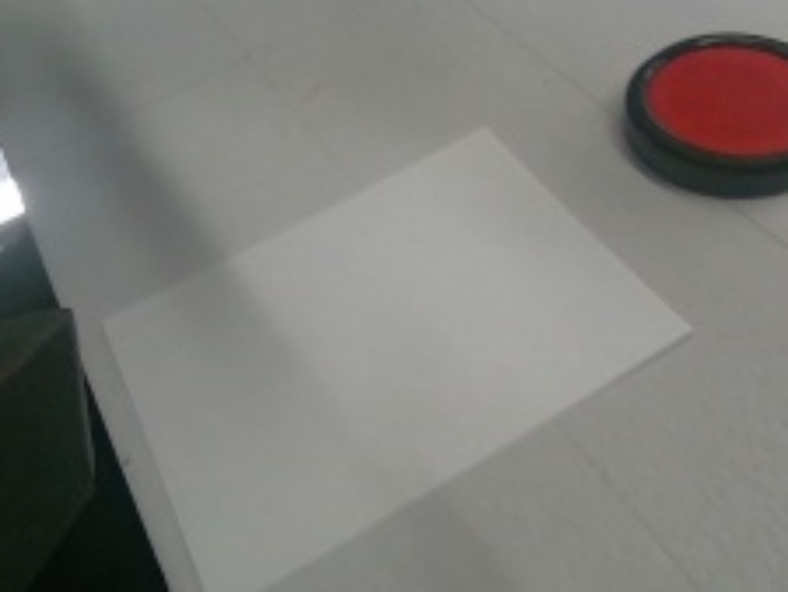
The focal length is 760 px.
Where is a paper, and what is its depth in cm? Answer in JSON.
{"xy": [341, 369], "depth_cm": 22.4}
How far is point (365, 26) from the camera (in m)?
0.322
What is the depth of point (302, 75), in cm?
30.8
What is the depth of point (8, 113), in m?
0.321
